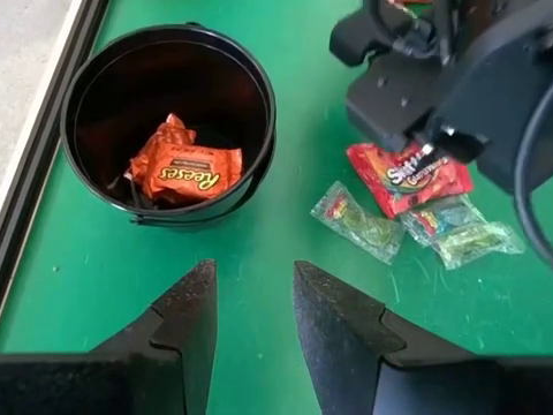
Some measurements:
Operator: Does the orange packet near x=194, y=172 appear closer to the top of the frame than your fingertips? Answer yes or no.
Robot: yes
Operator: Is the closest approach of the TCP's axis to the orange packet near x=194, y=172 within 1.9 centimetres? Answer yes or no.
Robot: no
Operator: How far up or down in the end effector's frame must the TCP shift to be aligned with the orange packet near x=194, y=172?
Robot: 2.1 centimetres down
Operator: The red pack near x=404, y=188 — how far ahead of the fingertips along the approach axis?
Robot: approx. 22.4 centimetres
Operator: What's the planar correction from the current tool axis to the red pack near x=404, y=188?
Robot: 15.3 centimetres to the right, then 3.9 centimetres down
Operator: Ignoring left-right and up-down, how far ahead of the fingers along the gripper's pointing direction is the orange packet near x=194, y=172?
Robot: approx. 21.0 centimetres
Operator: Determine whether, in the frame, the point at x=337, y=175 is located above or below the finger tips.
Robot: above
